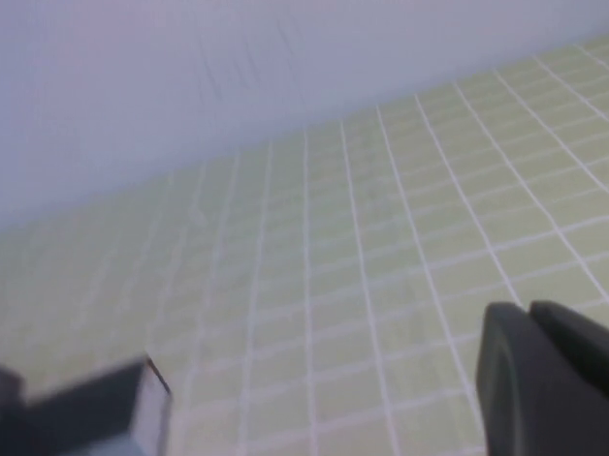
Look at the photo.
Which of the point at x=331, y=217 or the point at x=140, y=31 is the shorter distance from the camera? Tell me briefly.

The point at x=331, y=217, I think.

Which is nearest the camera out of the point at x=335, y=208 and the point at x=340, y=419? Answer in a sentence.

The point at x=340, y=419 is closer.

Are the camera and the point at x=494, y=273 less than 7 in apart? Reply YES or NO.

NO

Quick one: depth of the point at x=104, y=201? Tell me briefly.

Somewhere near 33.1 in.

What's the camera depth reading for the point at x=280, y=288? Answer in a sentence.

The point at x=280, y=288 sits about 19.6 in away.

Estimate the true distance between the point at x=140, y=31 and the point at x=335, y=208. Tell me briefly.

13.1 in or so.

